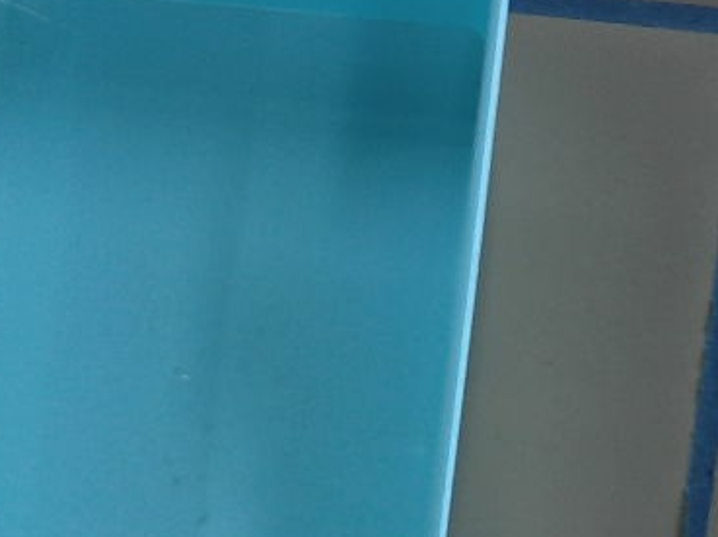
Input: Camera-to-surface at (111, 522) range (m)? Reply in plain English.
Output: Estimated at 0.383 m.
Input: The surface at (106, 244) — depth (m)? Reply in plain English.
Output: The depth is 0.383 m.
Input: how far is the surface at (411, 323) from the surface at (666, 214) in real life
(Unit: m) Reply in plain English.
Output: Around 0.108 m.
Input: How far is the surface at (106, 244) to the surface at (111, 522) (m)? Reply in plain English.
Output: Estimated: 0.116 m.
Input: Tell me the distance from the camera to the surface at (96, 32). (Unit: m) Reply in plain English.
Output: I'd say 0.383 m.
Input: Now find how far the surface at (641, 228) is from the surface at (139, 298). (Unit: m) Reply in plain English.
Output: My estimate is 0.206 m.
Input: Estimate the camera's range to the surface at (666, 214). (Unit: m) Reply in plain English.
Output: 0.341 m from the camera.
